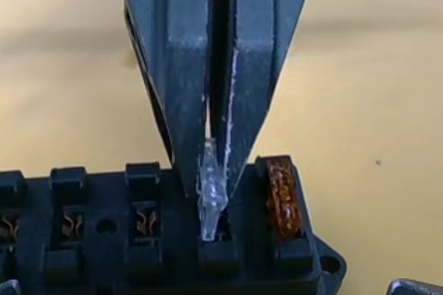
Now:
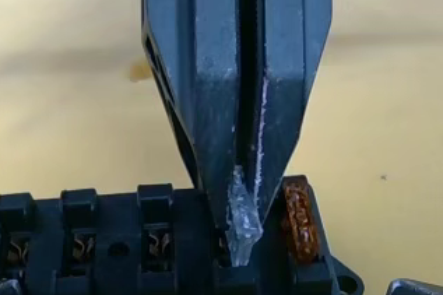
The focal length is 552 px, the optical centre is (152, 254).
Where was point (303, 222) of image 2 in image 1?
[286, 200]
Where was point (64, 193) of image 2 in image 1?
[54, 171]
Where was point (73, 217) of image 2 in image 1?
[62, 194]
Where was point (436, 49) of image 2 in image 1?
[430, 37]
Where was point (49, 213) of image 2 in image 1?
[39, 190]
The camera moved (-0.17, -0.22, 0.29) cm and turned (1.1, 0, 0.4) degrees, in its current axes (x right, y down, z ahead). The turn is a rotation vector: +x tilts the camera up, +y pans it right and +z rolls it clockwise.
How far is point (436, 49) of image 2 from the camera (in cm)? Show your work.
Same point in image 1: (430, 37)
Lens distortion: too large to triangulate
Depth by eye ≈ 19.4 cm
